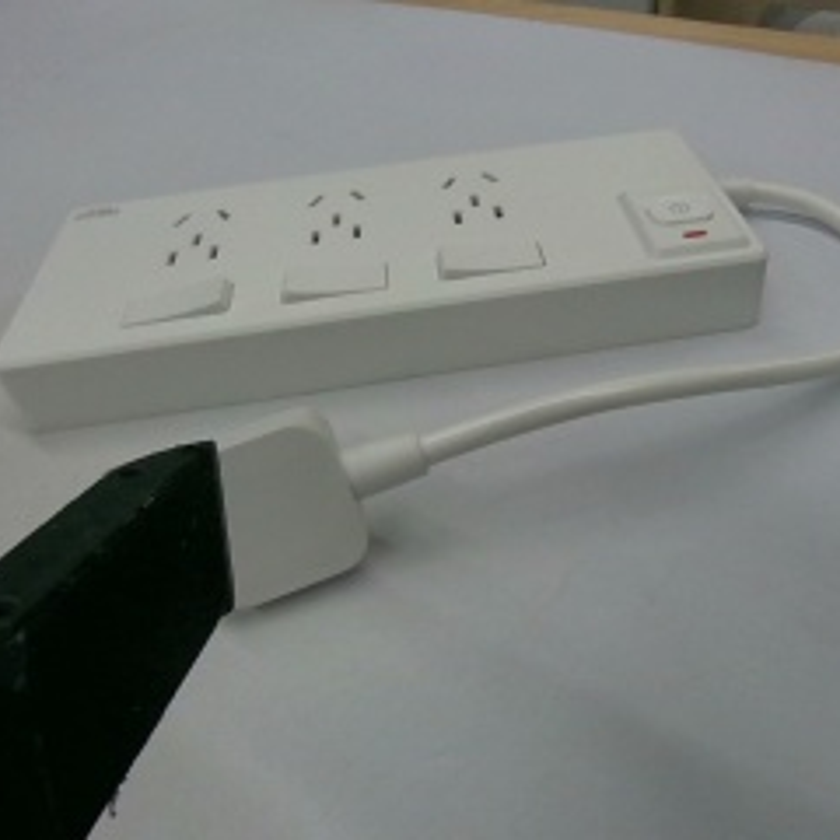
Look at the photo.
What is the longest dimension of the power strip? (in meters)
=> 0.208
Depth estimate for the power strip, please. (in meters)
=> 0.212
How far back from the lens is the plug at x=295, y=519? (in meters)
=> 0.157
